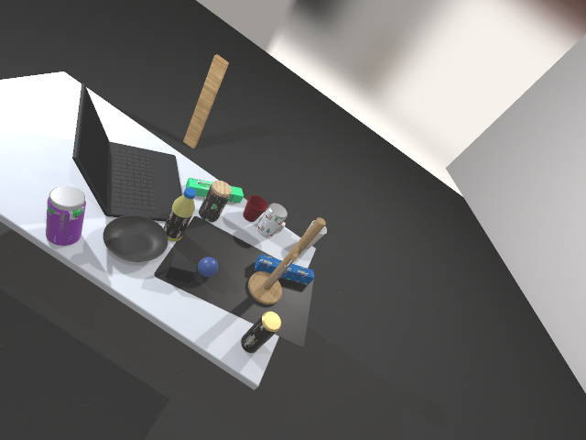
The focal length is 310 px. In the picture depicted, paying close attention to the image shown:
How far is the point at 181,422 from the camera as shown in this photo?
3.792 ft

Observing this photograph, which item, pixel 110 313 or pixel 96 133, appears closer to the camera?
pixel 96 133

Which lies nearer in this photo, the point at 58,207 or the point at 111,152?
the point at 58,207

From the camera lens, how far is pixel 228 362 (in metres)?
0.77

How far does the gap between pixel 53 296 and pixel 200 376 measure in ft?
2.16

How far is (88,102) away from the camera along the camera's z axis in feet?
2.90

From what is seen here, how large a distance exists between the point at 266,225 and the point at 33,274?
0.96m

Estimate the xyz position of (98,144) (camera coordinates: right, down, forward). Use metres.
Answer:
(-0.561, -0.218, 0.899)

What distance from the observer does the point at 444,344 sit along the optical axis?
2.26 m

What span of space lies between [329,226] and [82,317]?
1.74 meters

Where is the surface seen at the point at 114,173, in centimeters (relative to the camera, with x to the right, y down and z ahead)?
(-54.8, -14.2, 95.9)

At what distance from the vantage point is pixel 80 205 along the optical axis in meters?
0.69

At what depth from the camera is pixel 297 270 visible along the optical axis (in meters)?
1.03

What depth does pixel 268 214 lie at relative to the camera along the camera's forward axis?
1.08 m

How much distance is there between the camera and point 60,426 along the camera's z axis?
3.240 ft

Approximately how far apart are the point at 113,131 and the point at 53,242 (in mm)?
519

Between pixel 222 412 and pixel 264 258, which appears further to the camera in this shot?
pixel 222 412
